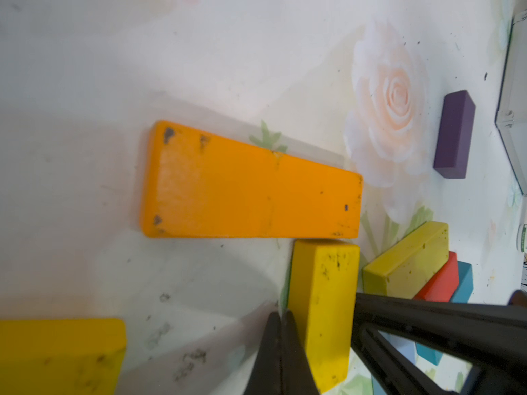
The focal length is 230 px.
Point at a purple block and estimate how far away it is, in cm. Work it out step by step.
Location: (454, 135)
Endpoints: (438, 131), (471, 136)
Apparent span = sqrt((471 - 438)^2 + (136 - 131)^2) = 33 px
Physical span: about 2.8 cm
Distance from the camera = focal length * physical span / apparent span = 230 * 2.8 / 33 = 19.5 cm
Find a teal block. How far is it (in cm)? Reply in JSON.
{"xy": [463, 282], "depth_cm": 20.0}
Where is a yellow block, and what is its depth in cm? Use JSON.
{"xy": [320, 309], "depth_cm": 9.2}
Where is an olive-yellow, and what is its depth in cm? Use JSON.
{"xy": [408, 262], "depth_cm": 13.8}
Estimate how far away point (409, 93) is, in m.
0.156
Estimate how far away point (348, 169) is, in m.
0.121
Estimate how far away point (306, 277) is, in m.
0.092
